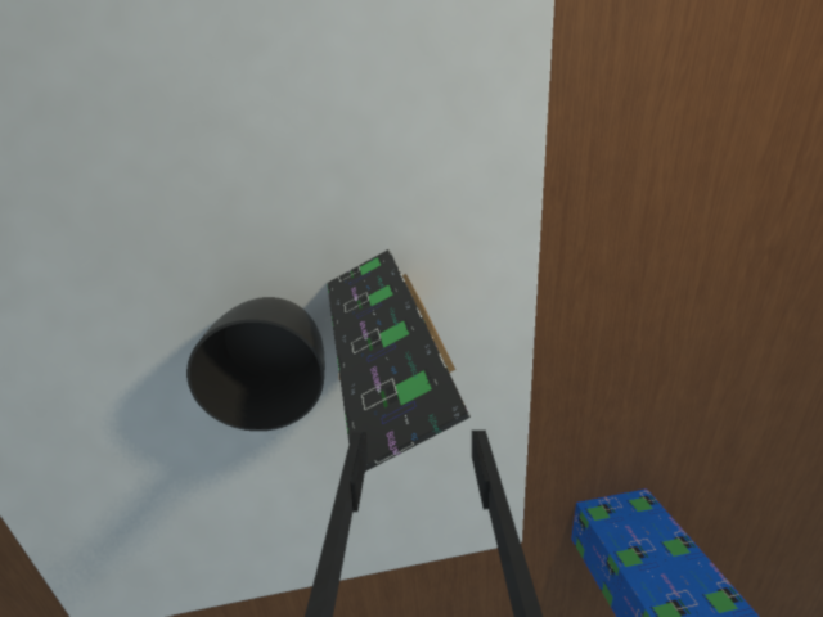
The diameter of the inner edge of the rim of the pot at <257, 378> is 10.0 cm.
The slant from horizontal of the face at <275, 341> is 0°.
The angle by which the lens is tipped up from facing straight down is 24°.
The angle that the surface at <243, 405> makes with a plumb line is 3°.
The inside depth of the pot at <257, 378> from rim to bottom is 6.8 cm.
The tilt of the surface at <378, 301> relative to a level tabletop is 79°.
